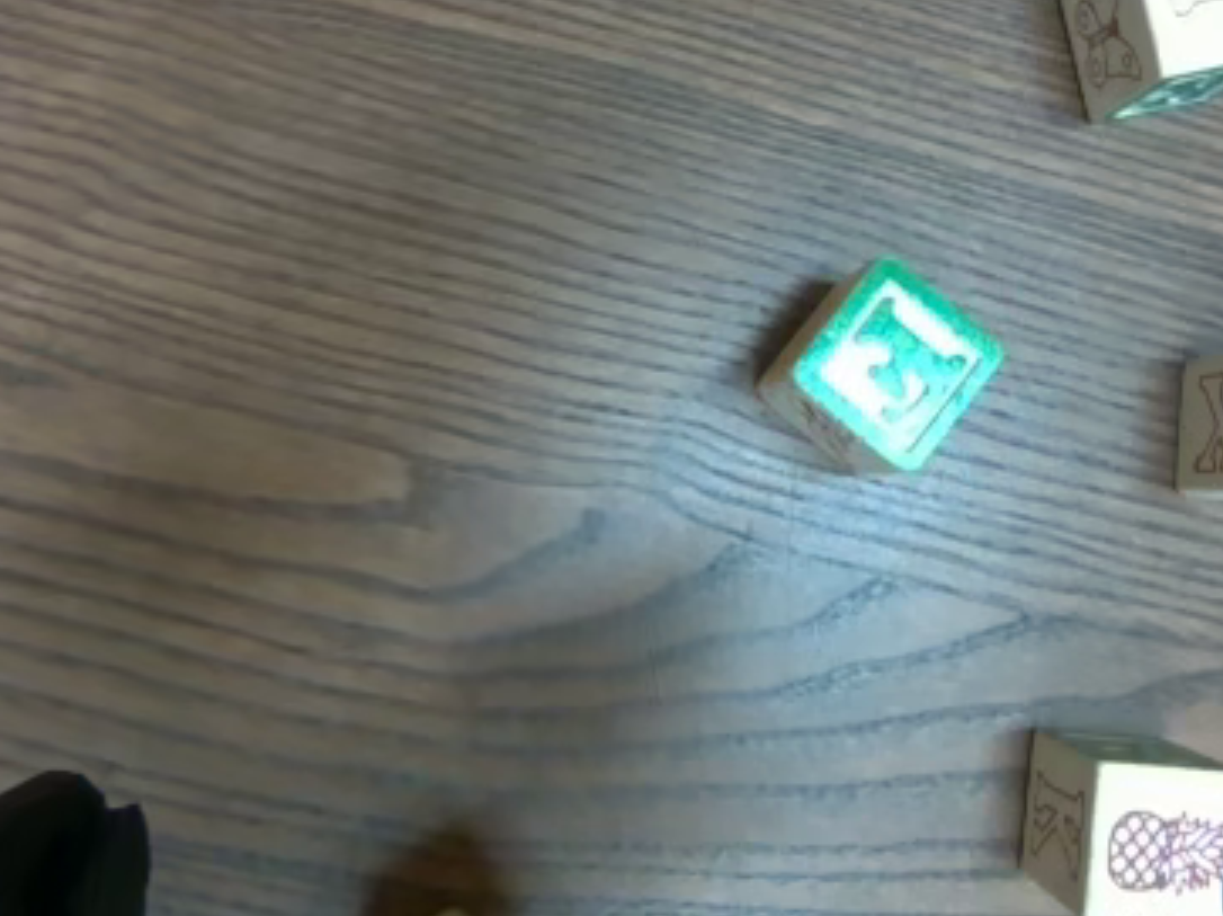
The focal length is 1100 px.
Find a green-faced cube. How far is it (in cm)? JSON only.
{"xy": [883, 370], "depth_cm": 20.1}
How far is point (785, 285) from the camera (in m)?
0.232
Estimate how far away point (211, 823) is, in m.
0.215
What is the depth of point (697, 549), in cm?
22.7
